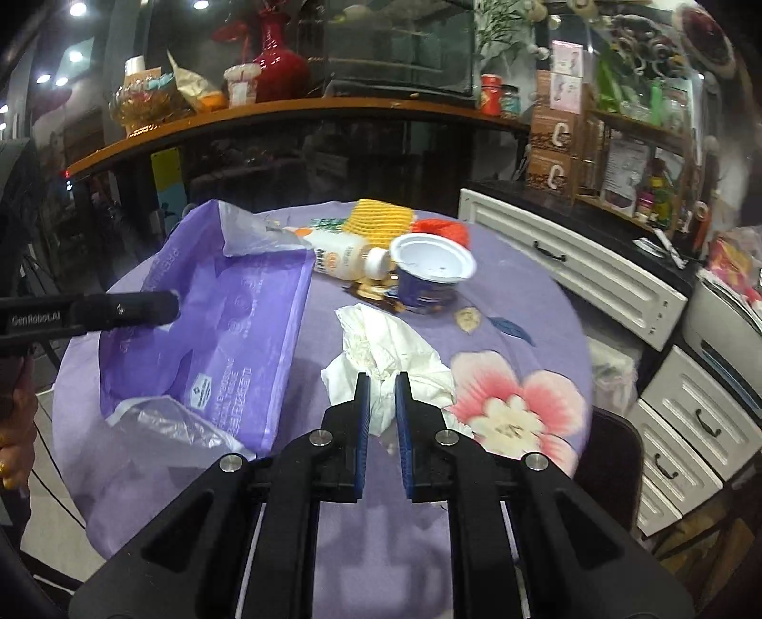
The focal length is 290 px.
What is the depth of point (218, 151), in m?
1.287
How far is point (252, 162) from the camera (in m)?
1.512
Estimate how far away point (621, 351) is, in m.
0.565
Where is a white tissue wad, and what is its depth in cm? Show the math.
Position in the image: (382, 346)
Edges: (325, 386), (427, 343)
Span in the image = sqrt((427 - 325)^2 + (386 - 343)^2) = 111 px
Physical span ≈ 5.4 cm
Depth = focal length * physical span / span in the image = 290 * 5.4 / 111 = 14.1 cm
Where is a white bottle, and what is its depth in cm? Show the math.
Position in the image: (347, 256)
Edges: (341, 278), (350, 233)
Span in the image = sqrt((350 - 341)^2 + (278 - 233)^2) = 46 px
Physical span ≈ 5.9 cm
Depth = focal length * physical span / span in the image = 290 * 5.9 / 46 = 37.2 cm
